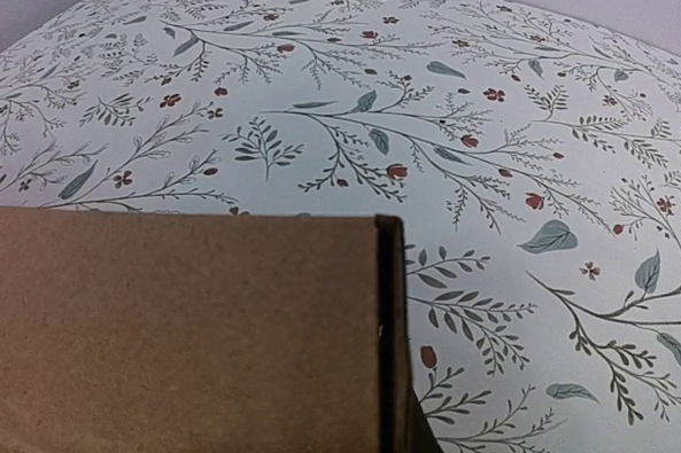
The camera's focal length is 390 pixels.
> which way from the gripper is the cardboard near (159, 333) in the image, left or right?
left
> Should the gripper move down or up in the image to line up with the cardboard near (159, 333)?
up
